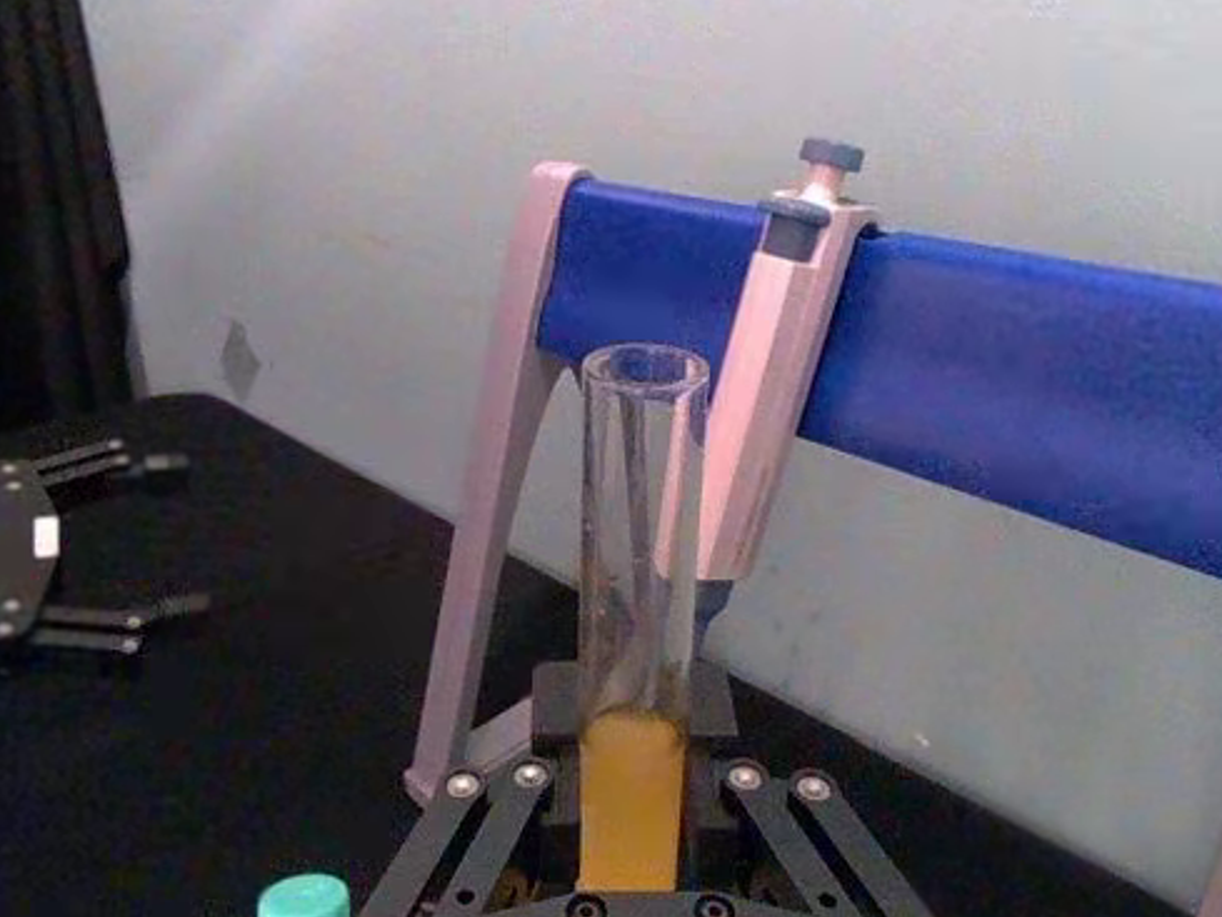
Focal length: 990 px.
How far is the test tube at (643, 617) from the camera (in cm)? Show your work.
Physical span ≈ 1.5 cm
Endpoints: (581, 616), (694, 618)
Span in the image = sqrt((694 - 581)^2 + (618 - 616)^2) = 113 px
Depth = focal length * physical span / span in the image = 990 * 1.5 / 113 = 13.1 cm
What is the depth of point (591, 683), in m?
0.138
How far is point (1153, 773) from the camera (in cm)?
38.4
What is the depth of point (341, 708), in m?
0.490
